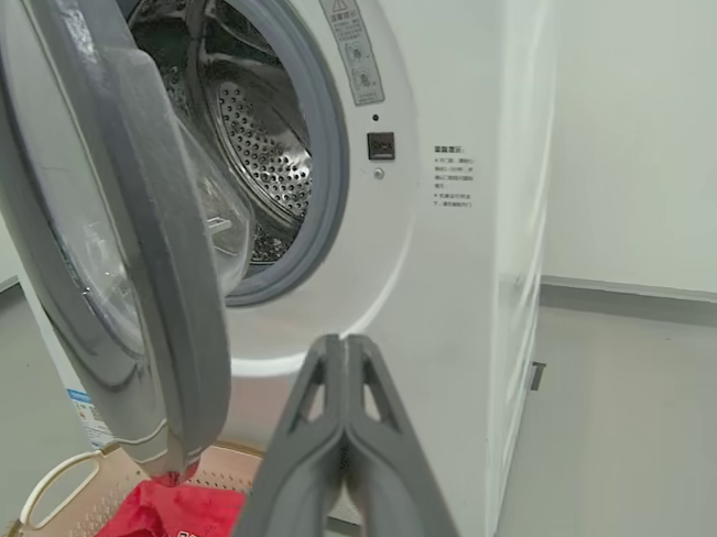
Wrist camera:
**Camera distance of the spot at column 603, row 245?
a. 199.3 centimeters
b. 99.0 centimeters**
b.

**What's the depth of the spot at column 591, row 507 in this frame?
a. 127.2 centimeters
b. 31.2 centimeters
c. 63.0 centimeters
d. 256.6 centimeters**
c.

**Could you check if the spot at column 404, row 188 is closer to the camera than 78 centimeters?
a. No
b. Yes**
b.

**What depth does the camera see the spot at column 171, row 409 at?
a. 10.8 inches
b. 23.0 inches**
a.

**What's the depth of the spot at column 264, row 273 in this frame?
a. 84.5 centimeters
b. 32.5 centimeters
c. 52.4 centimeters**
c.

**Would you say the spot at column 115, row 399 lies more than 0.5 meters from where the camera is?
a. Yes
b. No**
b.

